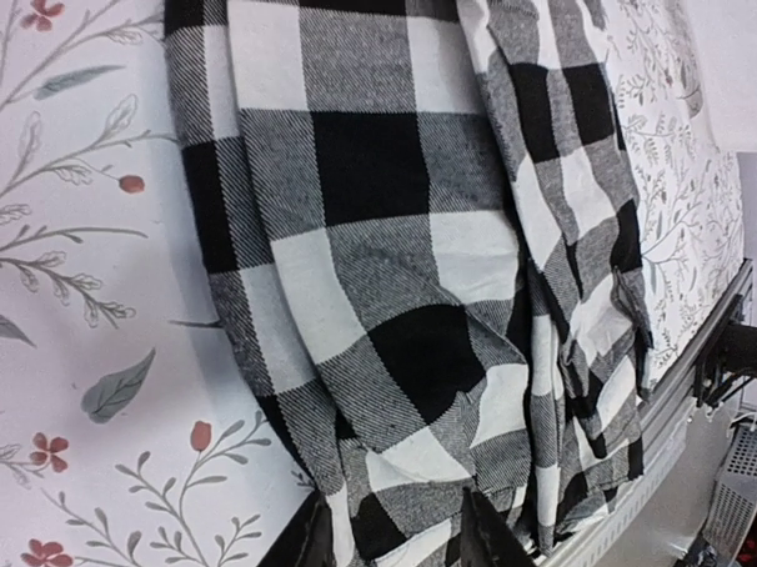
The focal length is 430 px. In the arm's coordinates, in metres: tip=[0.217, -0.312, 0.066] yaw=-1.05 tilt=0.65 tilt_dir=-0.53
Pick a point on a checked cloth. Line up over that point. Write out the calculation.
Checked cloth: pixel (412, 187)
Where the gripper would land: (326, 444)
Offset right in the image ≈ 0.035 m
Offset up in the image ≈ 0.080 m
Image right, in the arm's axes = (cos(yaw), sin(yaw)) = (cos(-1.05), sin(-1.05)) = (0.498, -0.867)
Image up, in the arm's axes = (-sin(yaw), cos(yaw)) = (0.867, 0.498)
Move = offset right × image right + offset up × image up = 0.035 × (0.498, -0.867) + 0.080 × (0.867, 0.498) = (0.087, 0.009) m
Target = tip + move = (0.217, -0.312) + (0.087, 0.009) = (0.304, -0.303) m
Distance to move = √(0.087² + 0.009²) = 0.087 m
Lined up before the move (within 0.02 m)? 0.087 ≥ 0.02, so no
